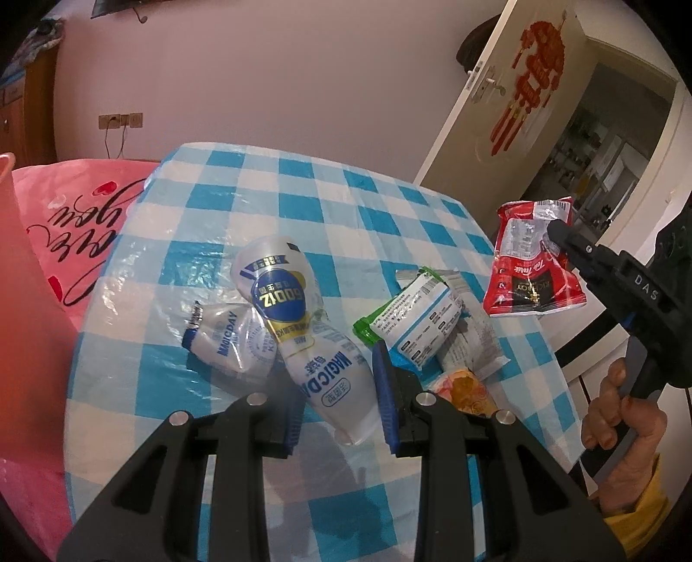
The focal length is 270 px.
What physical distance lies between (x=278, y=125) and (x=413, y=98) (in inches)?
29.25

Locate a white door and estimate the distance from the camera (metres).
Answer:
(510, 100), 0.854 metres

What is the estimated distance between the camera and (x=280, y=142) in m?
1.280

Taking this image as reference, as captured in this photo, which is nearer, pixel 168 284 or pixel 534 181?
pixel 168 284

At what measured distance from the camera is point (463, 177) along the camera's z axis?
1.204 meters

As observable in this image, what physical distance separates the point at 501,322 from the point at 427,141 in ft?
4.648

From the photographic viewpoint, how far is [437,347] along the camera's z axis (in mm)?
218

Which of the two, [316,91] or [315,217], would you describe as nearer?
[315,217]

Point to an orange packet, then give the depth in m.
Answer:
(467, 389), 0.199 m

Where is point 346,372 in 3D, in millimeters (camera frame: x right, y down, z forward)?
(2, 33, 93)

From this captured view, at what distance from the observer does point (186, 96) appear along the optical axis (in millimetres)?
940

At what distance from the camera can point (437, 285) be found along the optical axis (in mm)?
245

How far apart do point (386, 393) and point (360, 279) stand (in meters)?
0.200

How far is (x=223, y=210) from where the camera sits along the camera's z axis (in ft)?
0.901

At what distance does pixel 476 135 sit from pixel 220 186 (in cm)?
119.9

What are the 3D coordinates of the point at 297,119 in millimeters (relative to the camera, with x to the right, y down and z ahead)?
(-232, -856, 1194)

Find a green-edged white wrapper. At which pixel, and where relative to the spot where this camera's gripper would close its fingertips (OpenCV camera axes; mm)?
[415,320], offset (64, -2, 92)

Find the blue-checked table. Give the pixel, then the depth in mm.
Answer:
(303,190), 355 mm

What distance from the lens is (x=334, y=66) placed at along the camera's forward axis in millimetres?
985

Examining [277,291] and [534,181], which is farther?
[534,181]

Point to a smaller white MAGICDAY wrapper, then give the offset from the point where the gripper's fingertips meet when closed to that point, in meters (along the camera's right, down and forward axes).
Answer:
(229, 342), offset (-0.075, 0.005, 0.034)

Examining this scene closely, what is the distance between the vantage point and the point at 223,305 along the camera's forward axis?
0.178 metres
